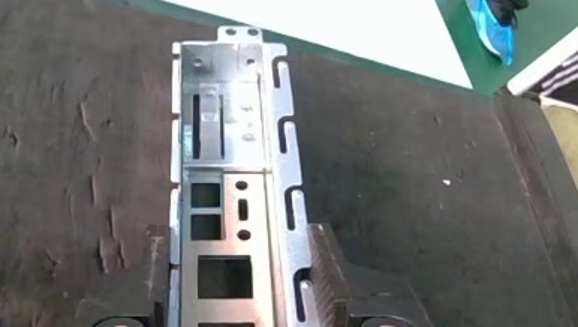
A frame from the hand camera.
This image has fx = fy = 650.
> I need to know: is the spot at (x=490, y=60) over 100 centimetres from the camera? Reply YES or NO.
YES
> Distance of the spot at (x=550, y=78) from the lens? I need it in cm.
Approximately 127.1 centimetres
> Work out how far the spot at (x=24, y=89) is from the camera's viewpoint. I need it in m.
Approximately 0.189 metres
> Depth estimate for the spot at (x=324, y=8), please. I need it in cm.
Approximately 51.7 centimetres
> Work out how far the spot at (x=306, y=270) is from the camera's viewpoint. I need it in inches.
Approximately 6.3 inches
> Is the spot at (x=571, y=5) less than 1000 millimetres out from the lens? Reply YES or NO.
NO
